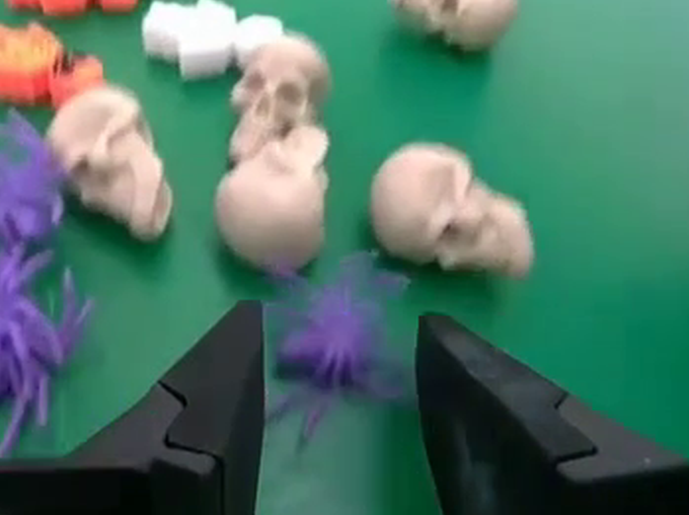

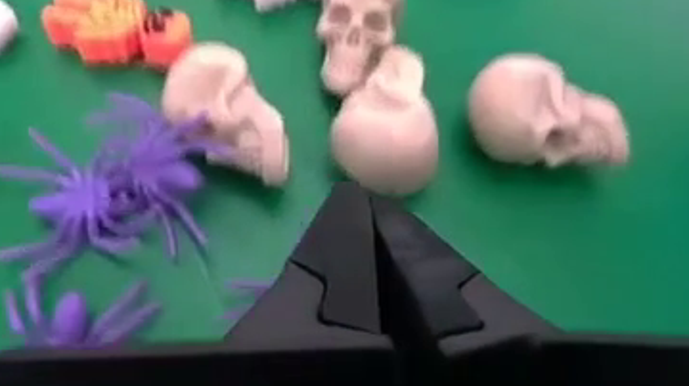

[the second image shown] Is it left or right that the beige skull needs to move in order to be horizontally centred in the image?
Right.
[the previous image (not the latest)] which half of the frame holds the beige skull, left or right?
Left.
